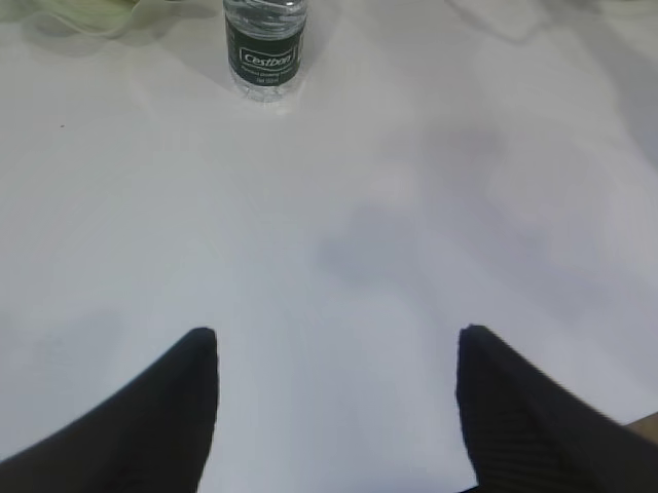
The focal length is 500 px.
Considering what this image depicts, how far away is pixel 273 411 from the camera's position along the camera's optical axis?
0.35 metres

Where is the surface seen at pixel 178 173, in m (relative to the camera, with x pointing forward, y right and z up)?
(0.400, -0.119, 0.044)

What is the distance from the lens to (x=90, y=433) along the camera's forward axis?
0.08 m

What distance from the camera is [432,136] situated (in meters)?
0.44

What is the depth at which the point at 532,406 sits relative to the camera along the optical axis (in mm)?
82

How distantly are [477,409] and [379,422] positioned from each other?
265mm

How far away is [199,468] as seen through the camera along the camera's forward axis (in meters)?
0.11

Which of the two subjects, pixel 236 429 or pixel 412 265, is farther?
pixel 412 265

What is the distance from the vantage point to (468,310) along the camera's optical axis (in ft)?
1.28

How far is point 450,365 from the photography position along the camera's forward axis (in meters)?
0.37

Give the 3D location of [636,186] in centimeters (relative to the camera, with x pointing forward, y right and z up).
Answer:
(44.9, 27.1, 3.8)

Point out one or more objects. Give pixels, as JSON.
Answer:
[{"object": "water bottle", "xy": [265, 50]}]

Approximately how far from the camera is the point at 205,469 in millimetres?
329

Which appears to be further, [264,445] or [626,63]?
[626,63]

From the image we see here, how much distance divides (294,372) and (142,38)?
1.018ft

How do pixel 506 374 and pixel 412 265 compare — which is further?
pixel 412 265

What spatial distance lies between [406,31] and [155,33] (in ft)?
0.75

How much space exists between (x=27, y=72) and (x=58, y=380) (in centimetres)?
25.0
